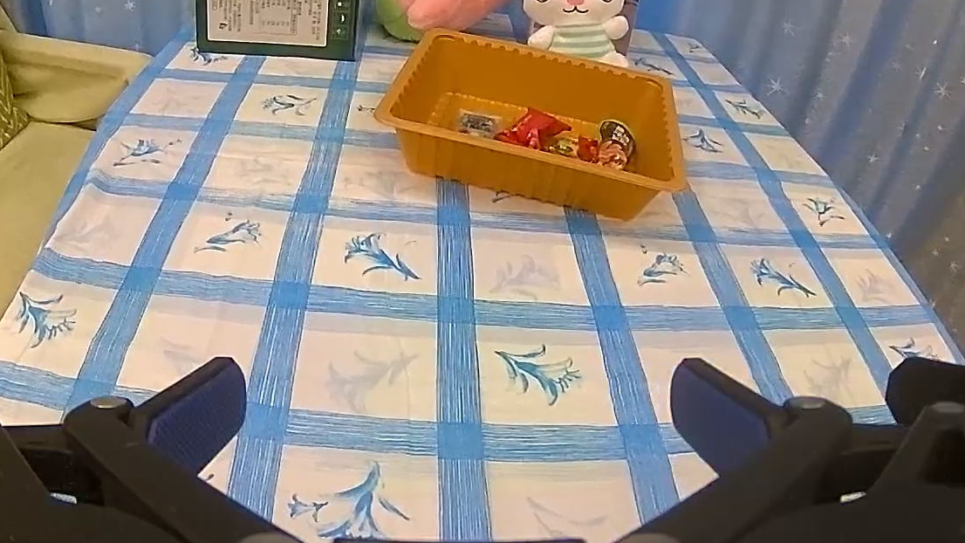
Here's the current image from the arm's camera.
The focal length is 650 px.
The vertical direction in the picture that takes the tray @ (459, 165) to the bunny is up.
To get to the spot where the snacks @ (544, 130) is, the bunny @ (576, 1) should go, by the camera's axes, 0.054m to the left, 0.167m down and 0.097m back.
